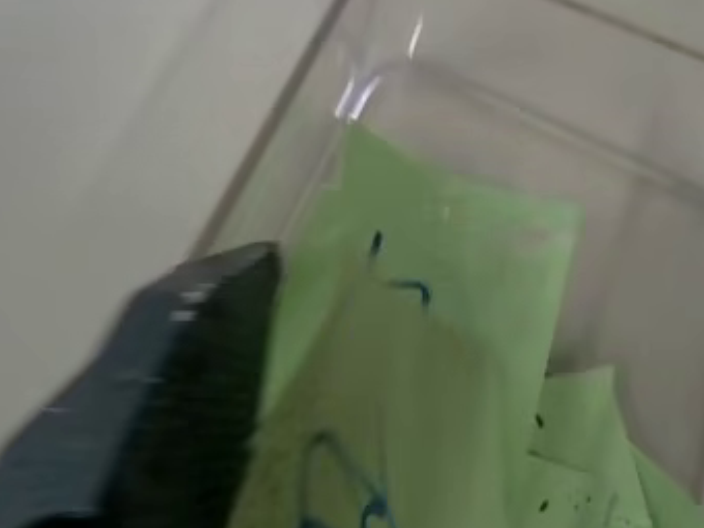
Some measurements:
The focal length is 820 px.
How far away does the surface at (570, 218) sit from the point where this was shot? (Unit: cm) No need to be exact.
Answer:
17 centimeters.
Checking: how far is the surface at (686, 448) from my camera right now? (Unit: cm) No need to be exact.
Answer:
16 centimeters.
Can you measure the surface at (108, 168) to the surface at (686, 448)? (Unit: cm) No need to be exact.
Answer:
13 centimeters.
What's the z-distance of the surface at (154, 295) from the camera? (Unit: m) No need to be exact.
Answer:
0.08 meters.
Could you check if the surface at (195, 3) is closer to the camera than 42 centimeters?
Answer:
Yep.
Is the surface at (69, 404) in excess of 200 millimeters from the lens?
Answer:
Nope.
